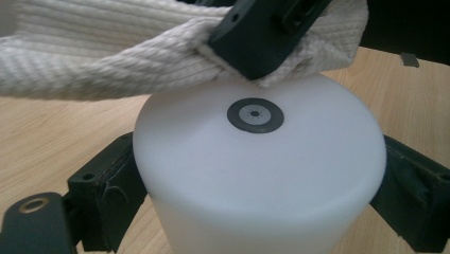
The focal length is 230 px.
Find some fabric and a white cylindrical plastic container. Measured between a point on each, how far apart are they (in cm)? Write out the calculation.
Fabric: pixel (94, 50), depth ≈ 7.5 cm
White cylindrical plastic container: pixel (261, 159), depth ≈ 5.6 cm
Difference in the image plane ≈ 6.1 cm
Depth difference = 7.5 - 5.6 = 1.9 cm
Total distance = sqrt(difference in the image plane^2 + depth difference^2) = sqrt(6.1^2 + 1.9^2) = 6.4 cm
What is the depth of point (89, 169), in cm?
6.4
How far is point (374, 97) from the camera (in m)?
0.294
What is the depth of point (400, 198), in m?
0.068
